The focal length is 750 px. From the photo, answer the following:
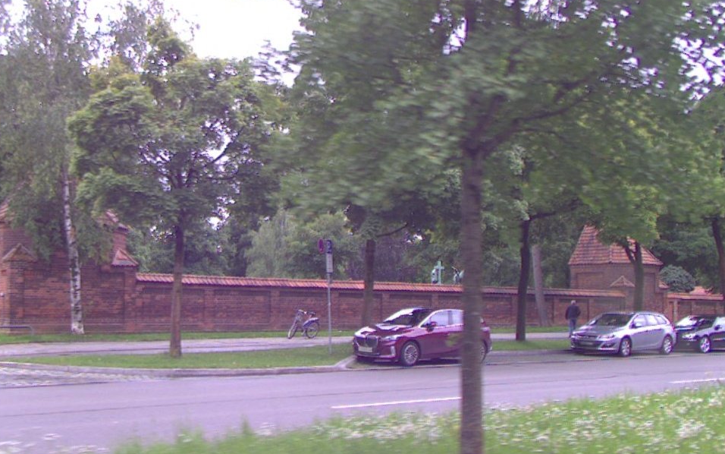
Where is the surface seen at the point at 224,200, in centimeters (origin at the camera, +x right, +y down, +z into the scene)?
(-374, -69, 1995)

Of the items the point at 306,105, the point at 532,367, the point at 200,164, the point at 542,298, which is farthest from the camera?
the point at 542,298

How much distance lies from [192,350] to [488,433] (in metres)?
15.3

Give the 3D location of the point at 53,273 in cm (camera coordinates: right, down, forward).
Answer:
(-1069, 150, 2450)

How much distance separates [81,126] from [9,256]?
9.15 m

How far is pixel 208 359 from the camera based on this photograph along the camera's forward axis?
1793cm

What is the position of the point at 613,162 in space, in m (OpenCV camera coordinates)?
(1.74, -0.42, 5.81)

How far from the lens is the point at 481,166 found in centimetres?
561

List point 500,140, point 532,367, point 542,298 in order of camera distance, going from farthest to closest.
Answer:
point 542,298 > point 532,367 > point 500,140

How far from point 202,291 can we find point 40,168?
8.65 metres

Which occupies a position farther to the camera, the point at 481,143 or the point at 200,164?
the point at 200,164

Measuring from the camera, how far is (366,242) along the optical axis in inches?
932

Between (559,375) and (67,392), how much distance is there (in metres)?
10.5

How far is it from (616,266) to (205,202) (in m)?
34.1

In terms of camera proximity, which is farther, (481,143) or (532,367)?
(532,367)

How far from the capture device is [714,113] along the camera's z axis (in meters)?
5.74

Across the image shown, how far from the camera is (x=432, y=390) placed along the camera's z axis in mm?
13525

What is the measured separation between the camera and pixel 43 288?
2407 cm

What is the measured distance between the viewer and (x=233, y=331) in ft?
89.3

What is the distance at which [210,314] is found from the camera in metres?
28.8

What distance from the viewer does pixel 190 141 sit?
16050 millimetres

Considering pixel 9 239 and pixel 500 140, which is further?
pixel 9 239

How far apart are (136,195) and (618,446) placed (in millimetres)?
12606
